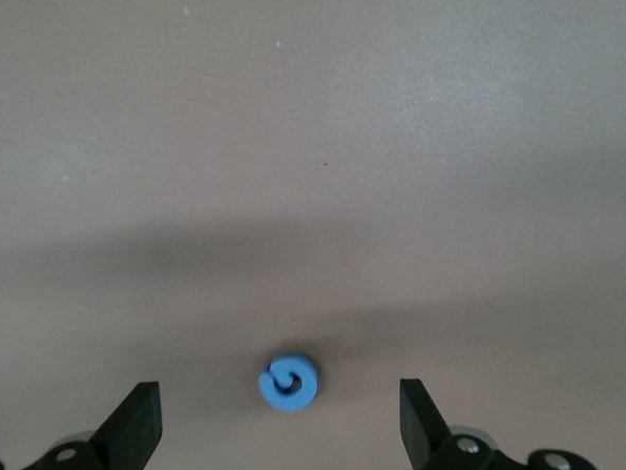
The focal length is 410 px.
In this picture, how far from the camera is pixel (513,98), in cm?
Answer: Approximately 20.8 cm
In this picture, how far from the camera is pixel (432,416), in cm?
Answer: Approximately 11.9 cm
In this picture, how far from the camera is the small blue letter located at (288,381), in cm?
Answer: Approximately 22.5 cm
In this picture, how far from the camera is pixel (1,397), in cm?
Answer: Approximately 23.8 cm
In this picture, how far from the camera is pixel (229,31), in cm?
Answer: Approximately 20.5 cm
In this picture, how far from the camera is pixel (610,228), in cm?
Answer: Approximately 21.8 cm
